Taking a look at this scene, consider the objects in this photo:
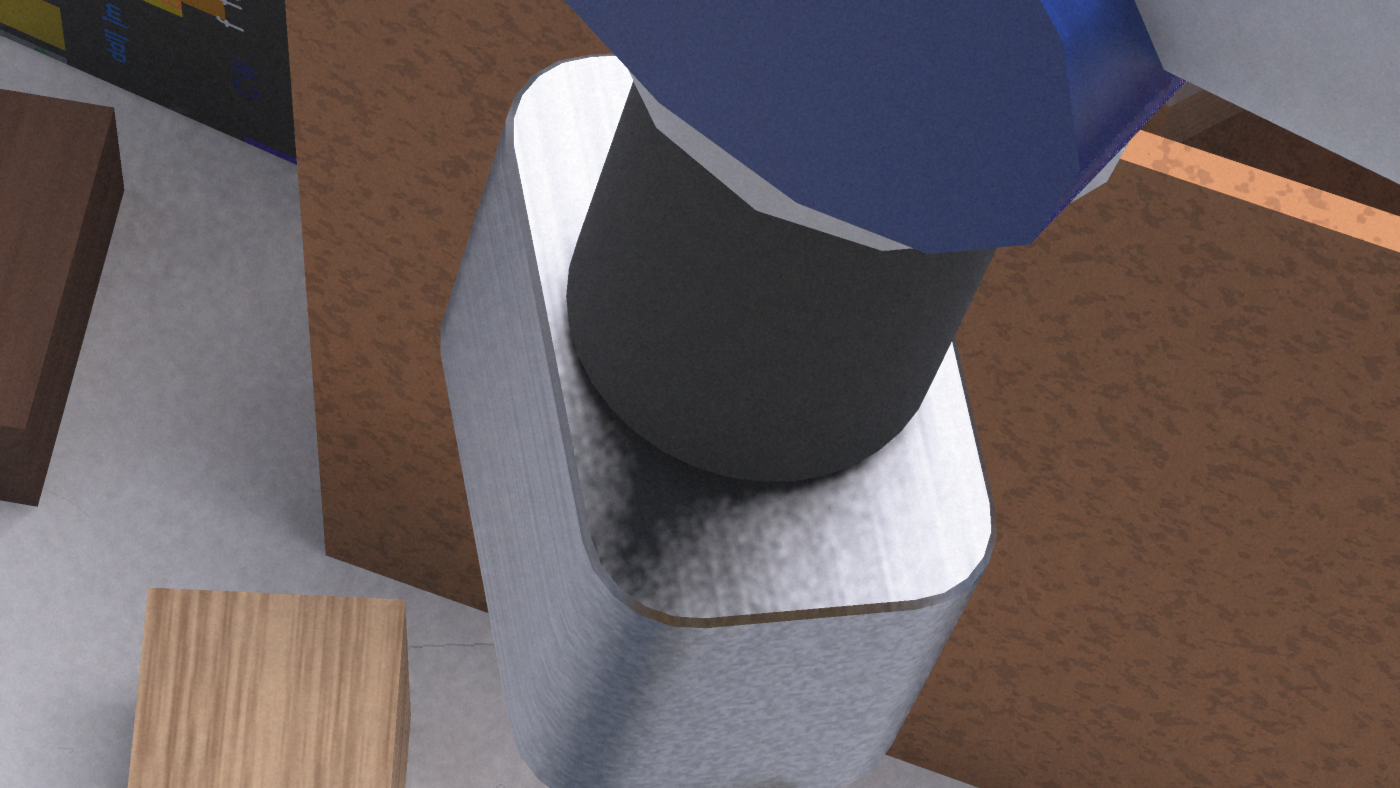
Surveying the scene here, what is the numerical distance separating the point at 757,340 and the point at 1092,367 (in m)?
0.217

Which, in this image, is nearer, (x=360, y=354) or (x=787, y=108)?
(x=787, y=108)

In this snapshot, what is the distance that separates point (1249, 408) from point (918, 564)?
0.181 m

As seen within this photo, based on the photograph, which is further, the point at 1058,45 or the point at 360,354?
the point at 360,354

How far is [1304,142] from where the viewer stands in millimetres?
1092

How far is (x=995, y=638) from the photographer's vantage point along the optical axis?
972 millimetres

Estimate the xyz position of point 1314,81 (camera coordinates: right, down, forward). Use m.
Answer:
(0.059, -0.030, 0.535)

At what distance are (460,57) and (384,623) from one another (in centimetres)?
14.4

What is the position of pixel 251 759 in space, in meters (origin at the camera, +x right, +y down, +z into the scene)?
(-0.078, 0.064, 0.972)

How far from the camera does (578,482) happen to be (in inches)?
27.68

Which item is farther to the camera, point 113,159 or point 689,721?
point 113,159

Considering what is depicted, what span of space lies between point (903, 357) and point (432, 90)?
221 millimetres

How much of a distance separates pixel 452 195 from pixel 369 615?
0.103 m

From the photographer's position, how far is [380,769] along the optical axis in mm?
971

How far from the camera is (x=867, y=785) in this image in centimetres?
102.3

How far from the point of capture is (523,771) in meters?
1.023

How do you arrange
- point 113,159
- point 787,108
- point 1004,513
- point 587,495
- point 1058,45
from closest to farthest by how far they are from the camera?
point 1058,45 < point 787,108 < point 587,495 < point 1004,513 < point 113,159

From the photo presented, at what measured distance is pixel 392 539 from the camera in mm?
1028

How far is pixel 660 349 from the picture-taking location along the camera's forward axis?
68.7 cm

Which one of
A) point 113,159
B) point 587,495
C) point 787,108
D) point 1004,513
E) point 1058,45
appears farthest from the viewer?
point 113,159

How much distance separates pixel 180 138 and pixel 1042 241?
0.279 meters

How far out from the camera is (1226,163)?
831mm

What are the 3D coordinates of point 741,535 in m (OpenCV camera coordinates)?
(0.005, 0.018, 0.704)
